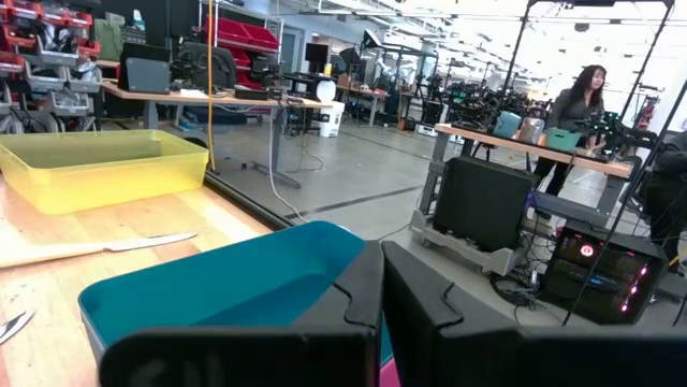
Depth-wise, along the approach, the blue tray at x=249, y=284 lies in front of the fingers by 20.6 centimetres.
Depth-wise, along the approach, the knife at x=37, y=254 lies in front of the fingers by 22.7 centimetres.
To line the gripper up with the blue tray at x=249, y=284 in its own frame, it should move 10.9 centimetres to the left and 15.6 centimetres down.
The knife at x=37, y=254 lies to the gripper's left.
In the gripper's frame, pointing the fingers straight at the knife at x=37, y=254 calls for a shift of 34.3 centimetres to the left and 13.4 centimetres down.
